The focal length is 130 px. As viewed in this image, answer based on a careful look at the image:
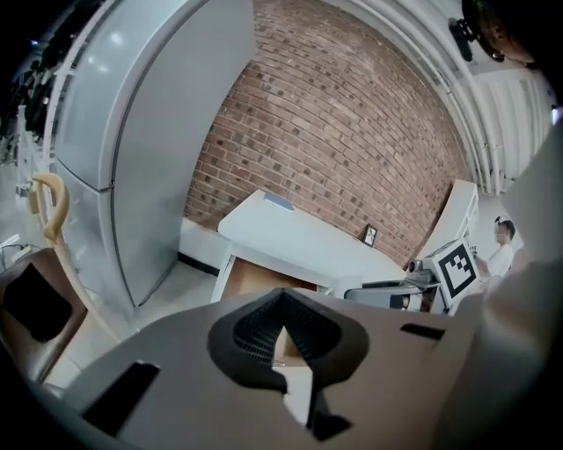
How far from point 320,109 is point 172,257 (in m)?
1.355

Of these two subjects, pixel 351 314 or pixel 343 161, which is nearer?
pixel 351 314

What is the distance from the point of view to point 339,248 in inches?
20.08

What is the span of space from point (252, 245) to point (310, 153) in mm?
706

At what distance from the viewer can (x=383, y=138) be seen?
68.7cm

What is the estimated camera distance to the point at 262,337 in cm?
7.6

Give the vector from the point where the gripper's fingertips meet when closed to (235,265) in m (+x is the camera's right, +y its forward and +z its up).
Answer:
(-0.167, 0.326, -0.088)

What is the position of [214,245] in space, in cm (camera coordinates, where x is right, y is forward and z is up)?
(-47.2, 87.2, -14.4)

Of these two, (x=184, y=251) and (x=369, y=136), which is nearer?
(x=369, y=136)

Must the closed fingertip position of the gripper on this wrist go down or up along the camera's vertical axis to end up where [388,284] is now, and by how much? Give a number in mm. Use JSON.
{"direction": "down", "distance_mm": 51}

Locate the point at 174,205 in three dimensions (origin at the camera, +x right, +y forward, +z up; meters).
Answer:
(-0.570, 0.597, 0.107)

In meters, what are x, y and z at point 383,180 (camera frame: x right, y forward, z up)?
(0.744, 0.800, 0.324)

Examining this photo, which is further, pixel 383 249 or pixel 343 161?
pixel 383 249

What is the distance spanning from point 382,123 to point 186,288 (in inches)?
68.47

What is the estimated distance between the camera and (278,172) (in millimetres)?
752

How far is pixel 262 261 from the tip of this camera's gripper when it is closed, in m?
0.220

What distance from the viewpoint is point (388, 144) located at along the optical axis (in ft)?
2.305

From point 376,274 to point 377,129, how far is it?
910 mm

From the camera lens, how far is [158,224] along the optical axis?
506mm

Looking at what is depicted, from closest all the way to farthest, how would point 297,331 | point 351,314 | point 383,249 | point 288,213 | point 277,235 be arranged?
1. point 351,314
2. point 297,331
3. point 277,235
4. point 288,213
5. point 383,249

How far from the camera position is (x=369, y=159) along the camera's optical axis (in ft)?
2.436

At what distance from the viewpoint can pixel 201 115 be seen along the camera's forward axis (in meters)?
0.440

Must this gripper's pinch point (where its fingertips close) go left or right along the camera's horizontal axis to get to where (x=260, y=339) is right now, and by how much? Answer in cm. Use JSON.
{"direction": "left", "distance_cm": 2.2}

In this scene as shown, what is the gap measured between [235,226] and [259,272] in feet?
0.860

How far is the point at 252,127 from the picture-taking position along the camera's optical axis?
25.36 inches

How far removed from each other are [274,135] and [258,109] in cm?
18.6

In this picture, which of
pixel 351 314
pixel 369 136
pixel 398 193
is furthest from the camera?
pixel 398 193
